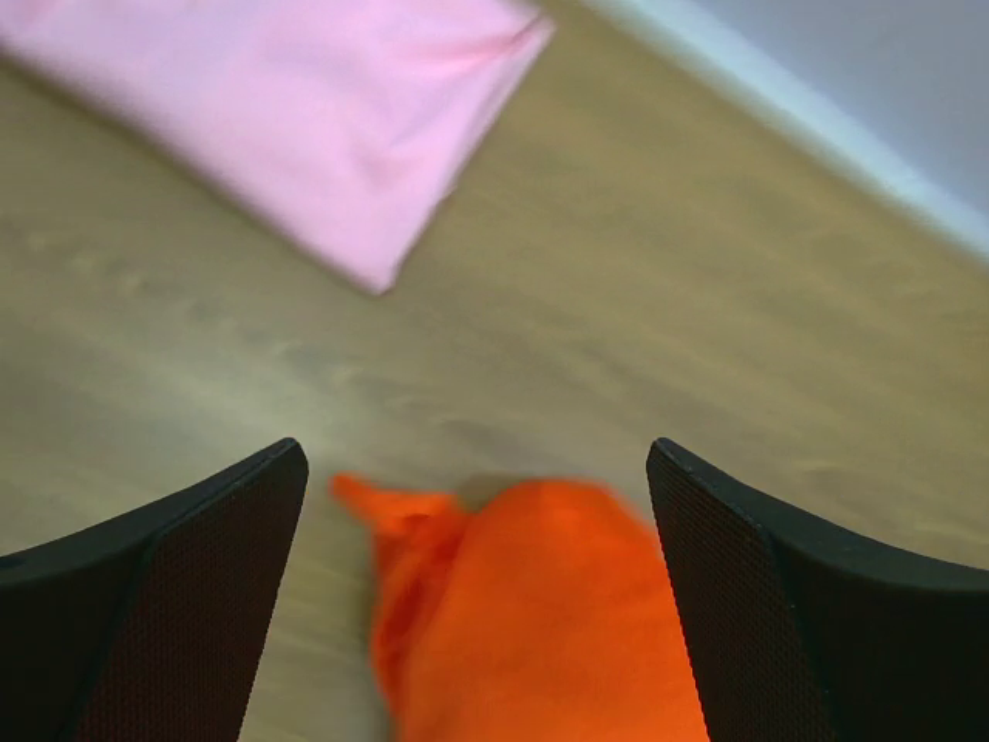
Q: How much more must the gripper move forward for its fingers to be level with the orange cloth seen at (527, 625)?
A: It's 1.0 centimeters.
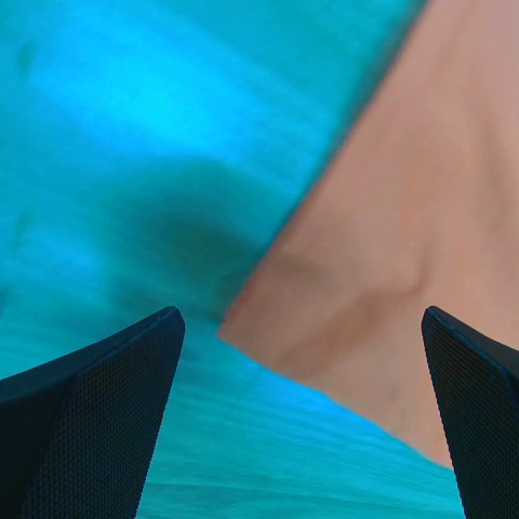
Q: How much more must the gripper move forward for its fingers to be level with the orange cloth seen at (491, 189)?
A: It's 8.2 centimeters.
